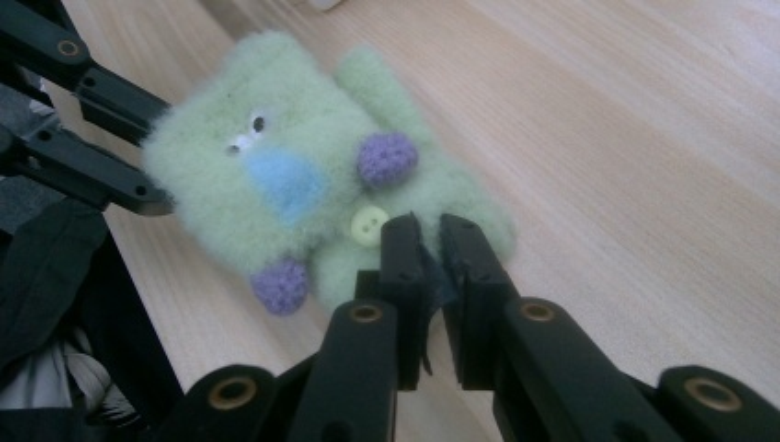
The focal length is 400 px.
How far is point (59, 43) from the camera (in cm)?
12.5
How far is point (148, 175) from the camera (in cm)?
10.6
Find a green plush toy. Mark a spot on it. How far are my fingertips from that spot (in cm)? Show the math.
Where the fingertips would meet: at (420, 244), depth ≈ 11.2 cm
Green plush toy: at (293, 157), depth ≈ 9.1 cm
Forward = object depth - fingertip depth = 9.1 - 11.2 = -2.1 cm
Right of the fingertips ≈ -3.1 cm
Down from the fingertips ≈ -2.1 cm
Total distance = √(forward² + right² + down²) = √((-2.1)² + (-3.1)² + (-2.1)²) = 4.3 cm
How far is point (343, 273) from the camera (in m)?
0.093
